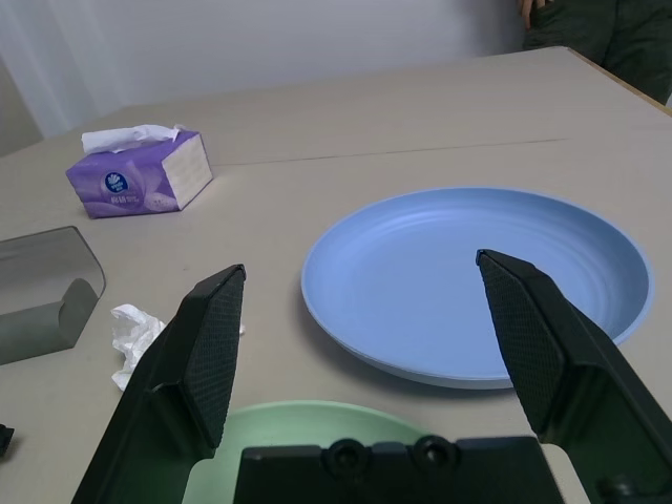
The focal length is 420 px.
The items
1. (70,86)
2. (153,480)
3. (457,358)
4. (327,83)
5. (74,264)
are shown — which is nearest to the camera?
(153,480)

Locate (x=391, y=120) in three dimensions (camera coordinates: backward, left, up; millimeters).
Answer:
(-638, -95, 202)

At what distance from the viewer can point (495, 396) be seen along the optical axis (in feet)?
0.599

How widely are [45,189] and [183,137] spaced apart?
308mm

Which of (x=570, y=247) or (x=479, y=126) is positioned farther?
(x=479, y=126)

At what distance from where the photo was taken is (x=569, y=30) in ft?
3.303

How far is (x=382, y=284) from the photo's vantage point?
0.266m

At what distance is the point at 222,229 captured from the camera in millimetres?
390

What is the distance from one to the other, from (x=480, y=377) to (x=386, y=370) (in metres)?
0.043

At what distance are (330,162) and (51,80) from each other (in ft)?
3.737

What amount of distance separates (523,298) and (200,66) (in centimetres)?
130.4

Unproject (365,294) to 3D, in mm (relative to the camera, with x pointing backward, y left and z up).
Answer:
(-258, -22, -27)

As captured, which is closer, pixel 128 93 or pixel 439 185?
pixel 439 185

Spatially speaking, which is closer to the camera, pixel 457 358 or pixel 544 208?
pixel 457 358

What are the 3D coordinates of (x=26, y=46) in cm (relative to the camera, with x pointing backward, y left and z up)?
(-114.0, 84.6, 56.9)

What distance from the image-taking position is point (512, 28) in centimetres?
112.2

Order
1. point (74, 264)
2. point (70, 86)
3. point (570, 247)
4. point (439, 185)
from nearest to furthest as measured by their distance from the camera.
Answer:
point (570, 247) < point (74, 264) < point (439, 185) < point (70, 86)

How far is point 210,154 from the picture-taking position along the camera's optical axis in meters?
0.629

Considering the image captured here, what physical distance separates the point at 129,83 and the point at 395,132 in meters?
1.022

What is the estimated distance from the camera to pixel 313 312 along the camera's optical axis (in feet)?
0.714

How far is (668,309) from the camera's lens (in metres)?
0.209

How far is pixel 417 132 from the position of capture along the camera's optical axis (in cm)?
55.7

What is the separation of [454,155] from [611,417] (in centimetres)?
41.7
